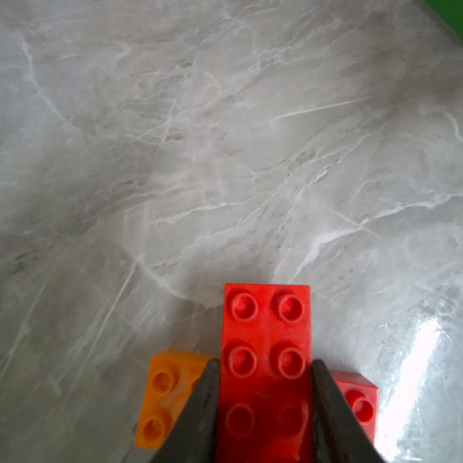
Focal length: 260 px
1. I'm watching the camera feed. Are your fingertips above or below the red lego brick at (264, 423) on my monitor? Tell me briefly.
In the camera image, the fingertips are above the red lego brick at (264, 423).
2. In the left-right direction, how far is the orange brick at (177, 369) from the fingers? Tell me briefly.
Maybe 0.037 m left.
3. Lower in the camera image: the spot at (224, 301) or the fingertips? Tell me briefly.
In the camera image, the fingertips appear lower than the spot at (224, 301).
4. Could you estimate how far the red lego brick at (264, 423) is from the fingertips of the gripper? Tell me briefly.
0.015 m away.
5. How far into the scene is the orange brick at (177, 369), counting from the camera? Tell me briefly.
0.111 m from the camera.
